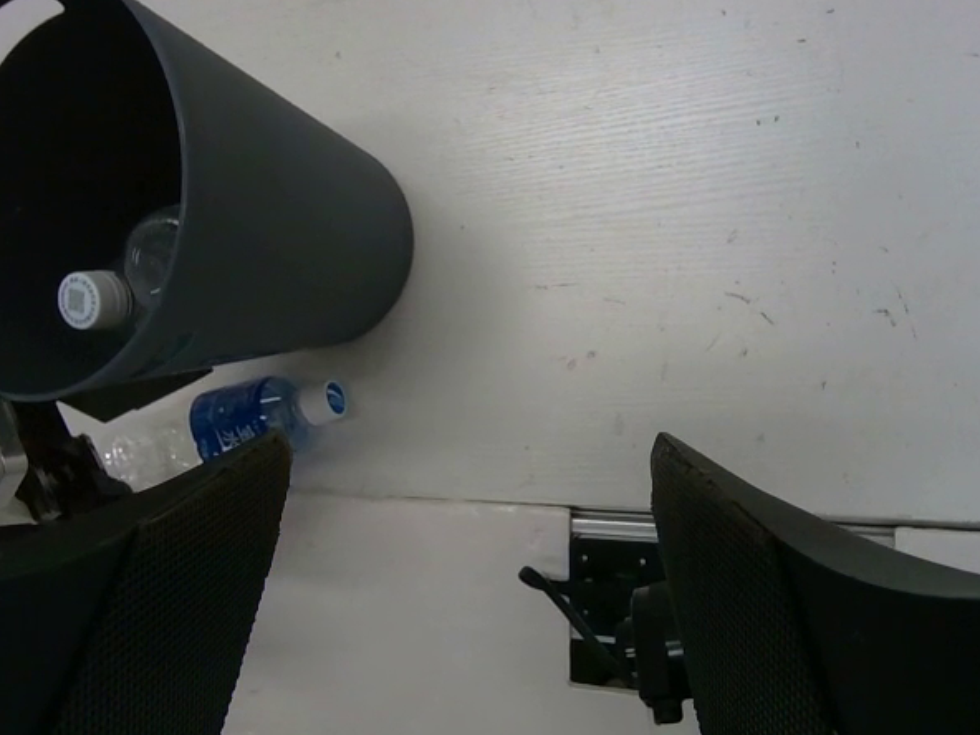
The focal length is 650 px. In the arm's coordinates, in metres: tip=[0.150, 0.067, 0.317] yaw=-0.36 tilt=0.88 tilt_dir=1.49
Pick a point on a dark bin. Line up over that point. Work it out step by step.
Dark bin: at (110, 121)
Spot straight below the gripper: (629, 377)
Gap right in the image ≈ -0.287 m
Gap up in the image ≈ 0.153 m
Image right, in the arm's axes = (cos(yaw), sin(yaw)) = (cos(-0.36), sin(-0.36)) = (0.936, -0.352)
Image up, in the arm's axes = (-sin(yaw), cos(yaw)) = (0.352, 0.936)
Move = gap right × image right + gap up × image up = -0.287 × (0.936, -0.352) + 0.153 × (0.352, 0.936) = (-0.215, 0.244) m
New position = tip + move = (0.150, 0.067) + (-0.215, 0.244) = (-0.065, 0.311) m
Distance to move = √((-0.215)² + 0.244²) = 0.325 m
Lined up already (within 0.02 m)? 0.325 ≥ 0.02, so no
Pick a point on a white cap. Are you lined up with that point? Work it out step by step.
White cap: at (91, 298)
Spot straight below the gripper: (629, 377)
Gap right in the image ≈ -0.243 m
Gap up in the image ≈ 0.044 m
Image right, in the arm's axes = (cos(yaw), sin(yaw)) = (cos(-0.36), sin(-0.36)) = (0.936, -0.352)
Image up, in the arm's axes = (-sin(yaw), cos(yaw)) = (0.352, 0.936)
Move = gap right × image right + gap up × image up = -0.243 × (0.936, -0.352) + 0.044 × (0.352, 0.936) = (-0.212, 0.127) m
New position = tip + move = (0.150, 0.067) + (-0.212, 0.127) = (-0.062, 0.194) m
Distance to move = √((-0.212)² + 0.127²) = 0.247 m
Lined up (within 0.02 m)? 0.247 ≥ 0.02, so no
